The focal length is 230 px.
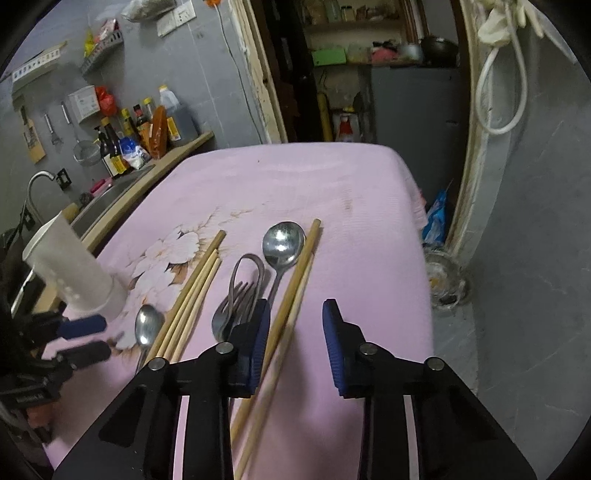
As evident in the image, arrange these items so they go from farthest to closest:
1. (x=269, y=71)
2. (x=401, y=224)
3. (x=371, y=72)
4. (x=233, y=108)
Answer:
(x=371, y=72) → (x=233, y=108) → (x=269, y=71) → (x=401, y=224)

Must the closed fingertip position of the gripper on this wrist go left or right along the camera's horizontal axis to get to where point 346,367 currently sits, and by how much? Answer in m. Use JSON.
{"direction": "right", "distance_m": 0.018}

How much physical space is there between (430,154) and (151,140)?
4.062ft

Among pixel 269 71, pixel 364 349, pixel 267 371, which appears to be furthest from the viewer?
pixel 269 71

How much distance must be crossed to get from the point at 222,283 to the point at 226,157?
0.307 metres

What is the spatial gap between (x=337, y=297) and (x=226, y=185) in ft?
0.839

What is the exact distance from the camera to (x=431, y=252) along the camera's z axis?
873 millimetres

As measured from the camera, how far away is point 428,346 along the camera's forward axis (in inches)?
4.74

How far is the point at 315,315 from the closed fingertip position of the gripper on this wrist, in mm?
33

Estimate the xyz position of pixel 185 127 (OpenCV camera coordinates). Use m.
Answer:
(-0.385, -0.424, 0.665)

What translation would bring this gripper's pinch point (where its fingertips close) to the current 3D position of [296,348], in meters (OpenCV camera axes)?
(0.001, 0.031, 0.012)

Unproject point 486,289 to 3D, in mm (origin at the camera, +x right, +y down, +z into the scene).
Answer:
(783, 174, 660)

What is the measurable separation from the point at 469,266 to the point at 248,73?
3.960ft

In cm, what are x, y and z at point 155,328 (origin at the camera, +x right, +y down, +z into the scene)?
(-13.0, 7.7, 17.6)

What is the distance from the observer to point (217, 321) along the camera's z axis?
6.16 inches

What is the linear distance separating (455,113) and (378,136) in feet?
1.413

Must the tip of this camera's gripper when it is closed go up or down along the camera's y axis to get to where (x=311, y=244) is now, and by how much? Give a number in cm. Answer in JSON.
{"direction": "up", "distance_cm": 3.8}

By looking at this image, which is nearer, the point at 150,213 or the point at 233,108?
the point at 150,213

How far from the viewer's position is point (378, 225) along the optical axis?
0.672 ft

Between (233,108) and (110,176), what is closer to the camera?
(233,108)

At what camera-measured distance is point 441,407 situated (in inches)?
1.76

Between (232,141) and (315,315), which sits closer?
(315,315)

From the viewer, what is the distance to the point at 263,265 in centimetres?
20.2

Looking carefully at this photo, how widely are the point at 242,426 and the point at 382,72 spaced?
1.123 meters

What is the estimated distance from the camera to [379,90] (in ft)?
2.530

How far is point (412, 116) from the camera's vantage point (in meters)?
0.815

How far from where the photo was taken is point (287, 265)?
0.196 metres
